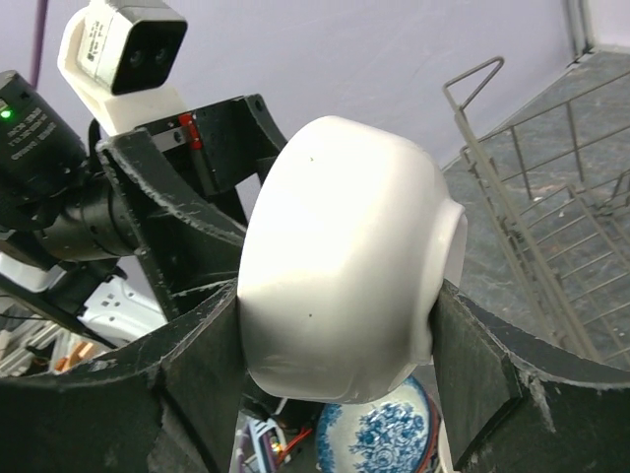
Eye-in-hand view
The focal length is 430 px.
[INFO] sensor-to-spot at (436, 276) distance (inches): 5.0
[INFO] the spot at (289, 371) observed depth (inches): 5.0
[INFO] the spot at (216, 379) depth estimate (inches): 4.1
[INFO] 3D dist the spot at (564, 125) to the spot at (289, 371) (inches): 27.1
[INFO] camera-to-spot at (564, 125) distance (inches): 25.2
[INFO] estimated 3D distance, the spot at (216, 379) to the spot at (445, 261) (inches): 2.9
